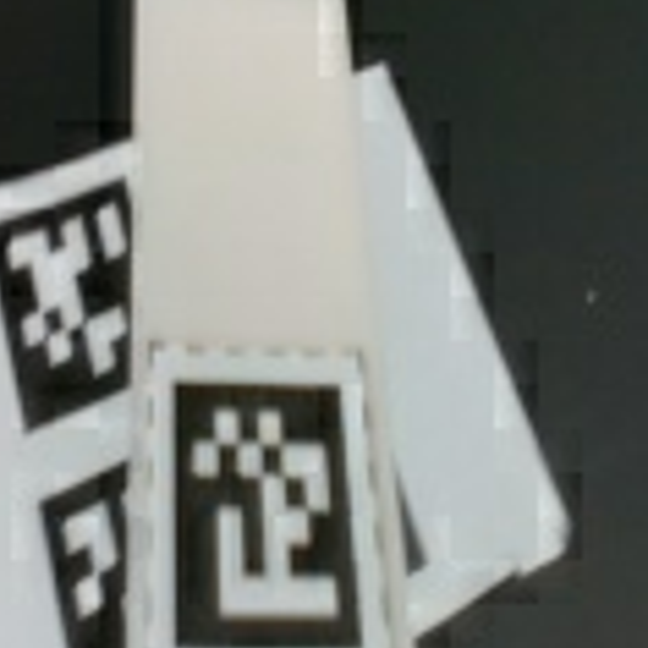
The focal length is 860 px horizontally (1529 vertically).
How far does the surface at column 475, row 507 lie from the point of view of this shot, in centimetres? Round it. -> 28 cm
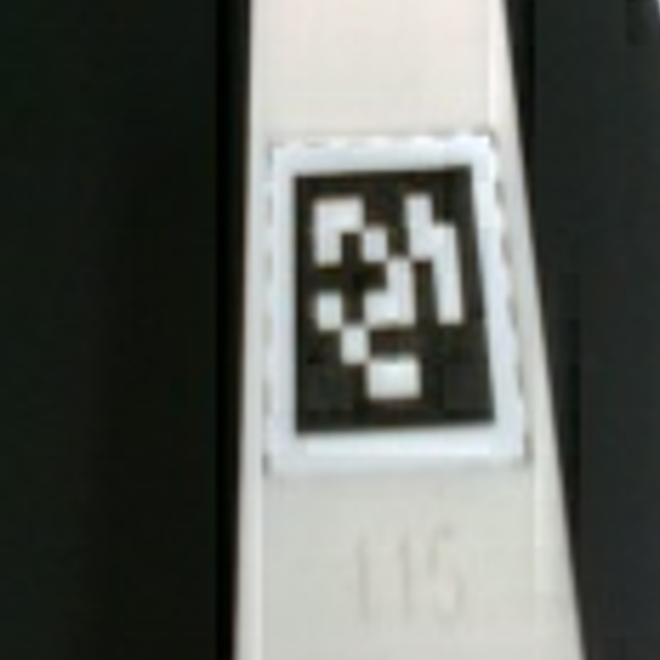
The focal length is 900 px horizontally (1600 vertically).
How far does the surface at column 651, row 651 lie from the point of view of this shot, in centimetres? Round it. -> 11 cm
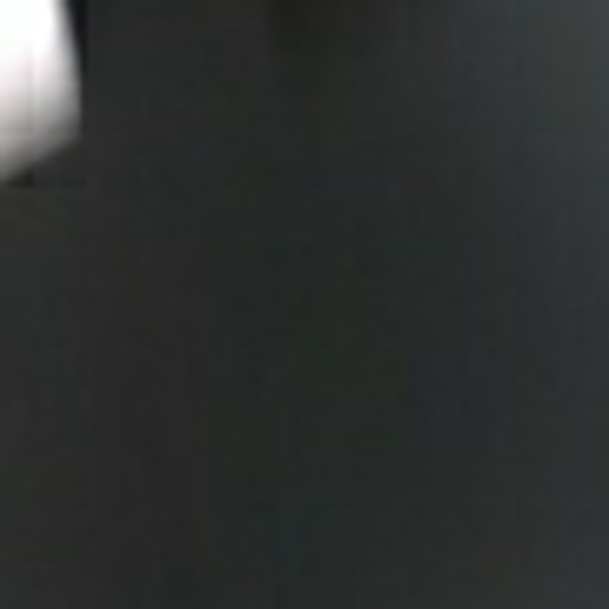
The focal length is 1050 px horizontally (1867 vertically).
How far does the surface at column 471, row 130 lie from the point of view of this shot, in centimetres? Round it. -> 18 cm
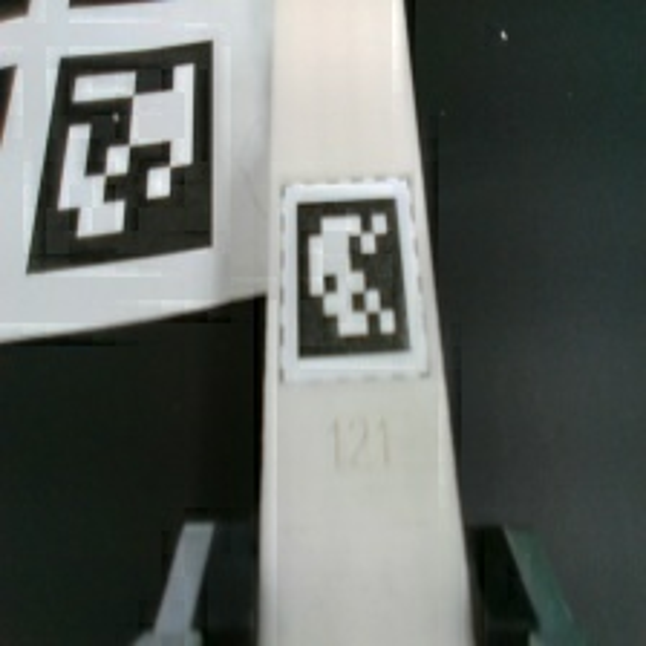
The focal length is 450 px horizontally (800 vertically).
How far does the surface at column 229, row 335 lie from the point of view of this shot, in centimetres? Round it. -> 11 cm
